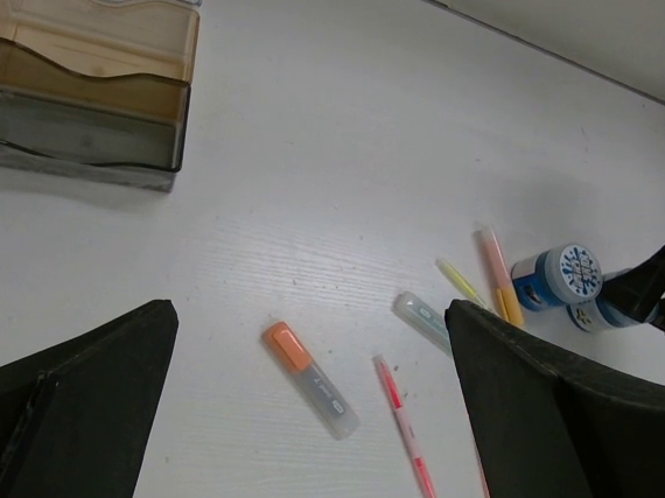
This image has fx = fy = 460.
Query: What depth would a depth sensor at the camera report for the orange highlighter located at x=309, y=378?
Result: 395 mm
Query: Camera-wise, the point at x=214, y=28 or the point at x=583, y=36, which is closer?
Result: the point at x=214, y=28
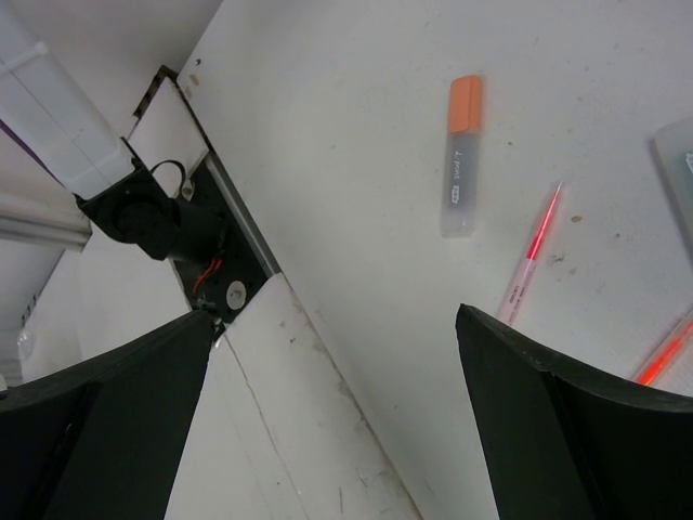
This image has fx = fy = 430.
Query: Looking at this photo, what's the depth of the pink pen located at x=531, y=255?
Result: 269 mm
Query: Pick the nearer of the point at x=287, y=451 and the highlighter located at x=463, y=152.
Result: the highlighter located at x=463, y=152
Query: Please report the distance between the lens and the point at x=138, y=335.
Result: 556 mm
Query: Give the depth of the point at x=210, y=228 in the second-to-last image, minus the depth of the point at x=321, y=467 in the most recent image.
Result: 69 mm
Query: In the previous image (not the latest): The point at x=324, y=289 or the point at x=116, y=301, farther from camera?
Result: the point at x=324, y=289
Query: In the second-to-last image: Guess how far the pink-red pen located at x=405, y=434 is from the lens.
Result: 421 mm
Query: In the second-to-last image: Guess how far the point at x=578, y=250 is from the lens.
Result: 490 mm
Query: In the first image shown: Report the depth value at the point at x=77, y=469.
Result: 91 mm
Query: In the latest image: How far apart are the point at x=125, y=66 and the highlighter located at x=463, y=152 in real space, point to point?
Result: 535 mm
